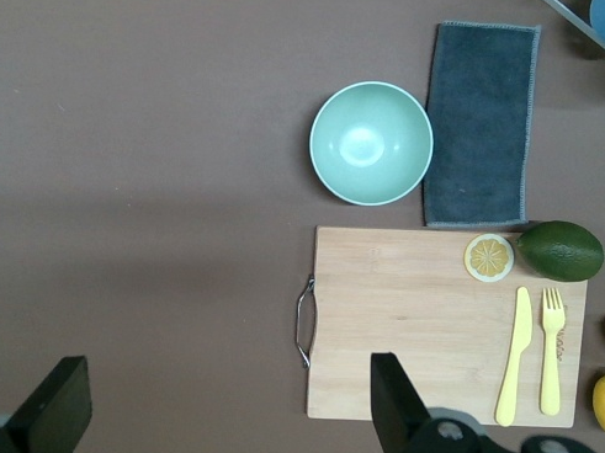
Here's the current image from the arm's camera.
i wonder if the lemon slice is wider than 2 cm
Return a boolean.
True
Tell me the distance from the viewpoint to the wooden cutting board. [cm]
~57 cm.
